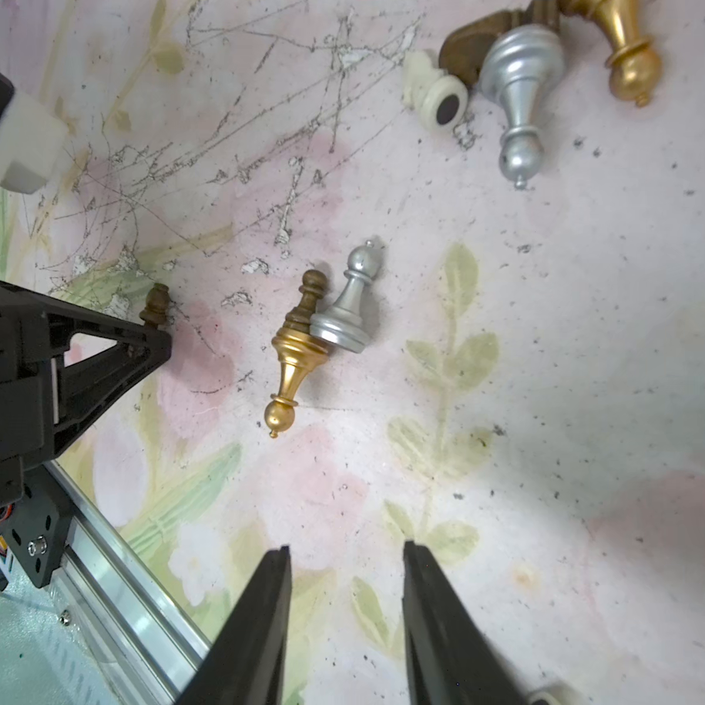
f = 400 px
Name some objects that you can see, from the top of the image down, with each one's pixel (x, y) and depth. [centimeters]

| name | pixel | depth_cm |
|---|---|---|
| gold chess piece | [463, 53] | 13.5 |
| silver chess pawn | [526, 62] | 11.8 |
| gold chess piece | [635, 67] | 11.4 |
| white plastic piece | [439, 98] | 13.6 |
| brown chess pawn | [313, 288] | 17.0 |
| silver chess pawn | [339, 325] | 15.0 |
| gold chess piece | [299, 353] | 16.1 |

